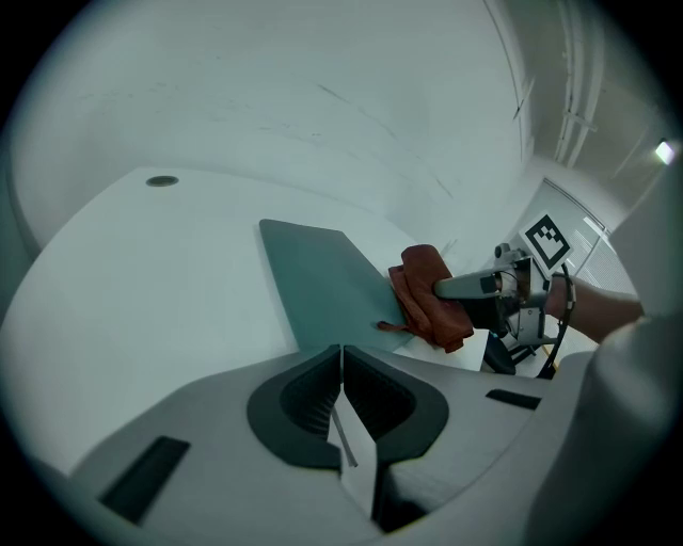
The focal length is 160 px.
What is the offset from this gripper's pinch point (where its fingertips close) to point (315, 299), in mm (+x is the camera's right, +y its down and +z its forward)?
(-39, -24, 61)

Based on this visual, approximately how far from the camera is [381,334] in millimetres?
174

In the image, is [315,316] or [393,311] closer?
[315,316]

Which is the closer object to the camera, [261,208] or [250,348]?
[250,348]

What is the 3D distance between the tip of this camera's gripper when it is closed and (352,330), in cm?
4.8

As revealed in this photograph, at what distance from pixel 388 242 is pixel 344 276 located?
307 mm

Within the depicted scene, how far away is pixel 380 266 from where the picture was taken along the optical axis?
0.328 meters

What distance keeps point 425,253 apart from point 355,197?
1.623ft

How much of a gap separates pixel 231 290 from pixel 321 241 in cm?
16.1

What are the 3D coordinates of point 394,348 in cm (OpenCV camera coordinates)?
(5.9, 8.9, 17.2)

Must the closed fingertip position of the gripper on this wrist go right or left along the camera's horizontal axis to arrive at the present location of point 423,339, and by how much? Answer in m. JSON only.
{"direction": "right", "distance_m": 0.108}

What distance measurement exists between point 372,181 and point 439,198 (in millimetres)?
603

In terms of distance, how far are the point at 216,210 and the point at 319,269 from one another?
8.19 inches

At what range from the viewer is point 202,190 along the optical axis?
9.48 inches

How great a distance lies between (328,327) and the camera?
0.152 m

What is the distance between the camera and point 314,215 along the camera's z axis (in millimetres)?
368

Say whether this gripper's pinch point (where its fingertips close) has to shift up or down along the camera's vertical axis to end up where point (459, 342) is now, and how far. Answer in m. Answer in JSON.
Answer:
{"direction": "down", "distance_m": 0.040}

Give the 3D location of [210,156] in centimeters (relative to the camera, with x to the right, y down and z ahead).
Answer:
(-34.8, -30.4, 29.5)

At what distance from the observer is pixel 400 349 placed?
0.181 meters

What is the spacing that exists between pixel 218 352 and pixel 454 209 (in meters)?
1.524

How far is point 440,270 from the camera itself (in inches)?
8.43

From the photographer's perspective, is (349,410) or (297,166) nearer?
(349,410)

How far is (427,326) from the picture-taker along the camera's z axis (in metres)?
0.195

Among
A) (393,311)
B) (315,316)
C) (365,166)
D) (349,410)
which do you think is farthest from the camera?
(365,166)

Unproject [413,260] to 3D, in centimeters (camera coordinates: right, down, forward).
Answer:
(10.5, -1.7, 23.2)

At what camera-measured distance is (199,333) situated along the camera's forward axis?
0.100 m

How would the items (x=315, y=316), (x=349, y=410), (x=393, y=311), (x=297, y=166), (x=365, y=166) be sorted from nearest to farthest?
1. (x=349, y=410)
2. (x=315, y=316)
3. (x=393, y=311)
4. (x=297, y=166)
5. (x=365, y=166)
